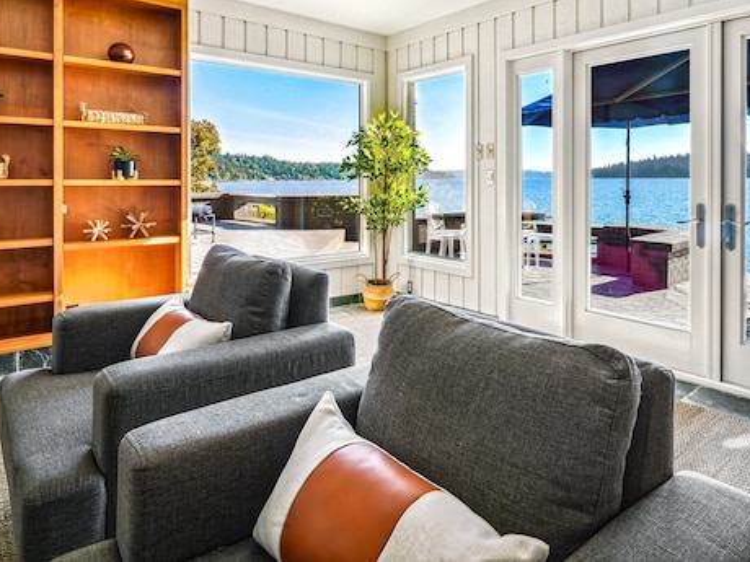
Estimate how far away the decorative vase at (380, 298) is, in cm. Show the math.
Edge pixels: (362, 294), (394, 294)
Real size ≈ 29.6 cm
Apparent size = 394 − 362 = 32 px
Focal length ≈ 570 px
Depth = focal length × real size / apparent size = 570 × 29.6 / 32 = 527.2 cm
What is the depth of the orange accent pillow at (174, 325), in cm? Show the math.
Edge pixels: (132, 342), (232, 324)
Real size ≈ 38.1 cm
Apparent size = √((232 − 132)² + (342 − 324)²) = 102 px
Depth = focal length × real size / apparent size = 570 × 38.1 / 102 = 212.9 cm
